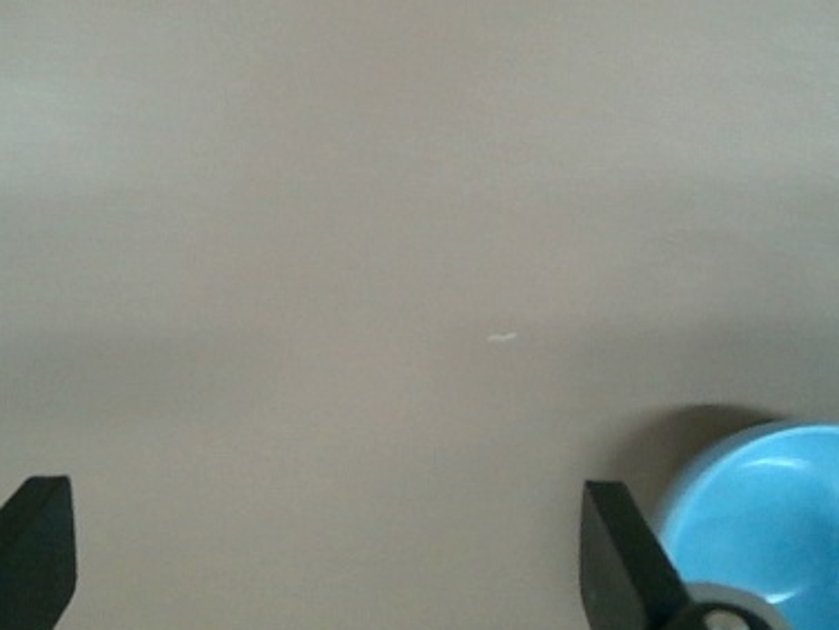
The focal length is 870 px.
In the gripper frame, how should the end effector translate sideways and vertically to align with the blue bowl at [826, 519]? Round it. 21 centimetres to the right, 10 centimetres down
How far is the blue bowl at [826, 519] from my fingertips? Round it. 32 centimetres
